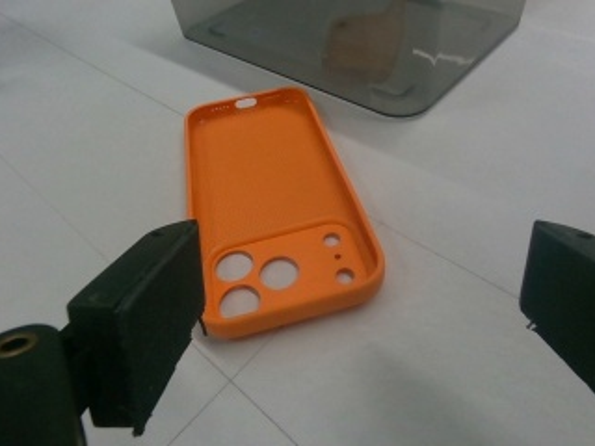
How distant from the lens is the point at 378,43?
20.5 centimetres

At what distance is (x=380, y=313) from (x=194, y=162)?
131mm

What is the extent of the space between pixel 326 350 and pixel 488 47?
24.2 centimetres

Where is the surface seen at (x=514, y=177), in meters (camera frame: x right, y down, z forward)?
(0.107, -0.023, 0.193)

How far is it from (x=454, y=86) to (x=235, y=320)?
199mm

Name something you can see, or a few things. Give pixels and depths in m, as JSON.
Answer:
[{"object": "case", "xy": [276, 209], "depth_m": 0.197}, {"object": "box", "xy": [350, 41], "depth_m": 0.216}]

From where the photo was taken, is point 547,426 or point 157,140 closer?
point 547,426

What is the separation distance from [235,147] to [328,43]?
0.08 m

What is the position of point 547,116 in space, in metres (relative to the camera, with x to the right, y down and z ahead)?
(0.142, -0.061, 0.220)

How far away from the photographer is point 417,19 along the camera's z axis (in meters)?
0.19

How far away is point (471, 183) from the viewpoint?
7.64 inches

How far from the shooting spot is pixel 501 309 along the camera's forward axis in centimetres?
15.0

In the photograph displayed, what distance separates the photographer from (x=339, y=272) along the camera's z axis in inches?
6.70

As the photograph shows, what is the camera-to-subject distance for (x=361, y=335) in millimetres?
152

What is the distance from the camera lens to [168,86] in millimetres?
290

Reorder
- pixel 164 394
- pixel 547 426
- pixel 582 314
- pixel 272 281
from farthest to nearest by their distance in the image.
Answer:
pixel 272 281, pixel 164 394, pixel 547 426, pixel 582 314

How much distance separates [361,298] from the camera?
0.505 ft
